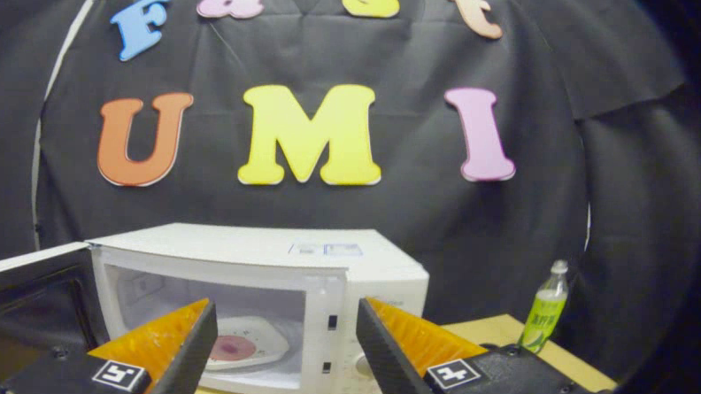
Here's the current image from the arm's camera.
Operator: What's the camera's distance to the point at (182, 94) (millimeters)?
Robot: 614 mm.
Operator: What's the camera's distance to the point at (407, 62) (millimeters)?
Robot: 716 mm.
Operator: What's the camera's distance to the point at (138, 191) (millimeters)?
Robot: 570 mm.
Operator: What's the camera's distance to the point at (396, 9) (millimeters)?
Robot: 732 mm.
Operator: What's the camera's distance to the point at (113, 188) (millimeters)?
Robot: 544 mm.
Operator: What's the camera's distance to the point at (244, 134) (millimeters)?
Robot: 645 mm.
